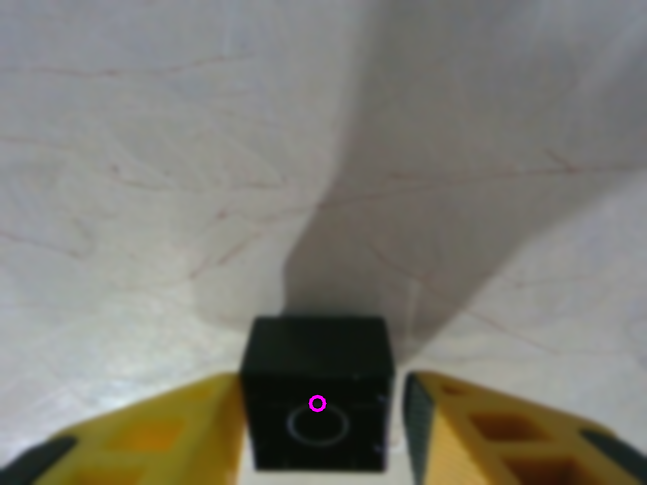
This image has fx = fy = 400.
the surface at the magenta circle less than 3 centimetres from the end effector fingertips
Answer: yes
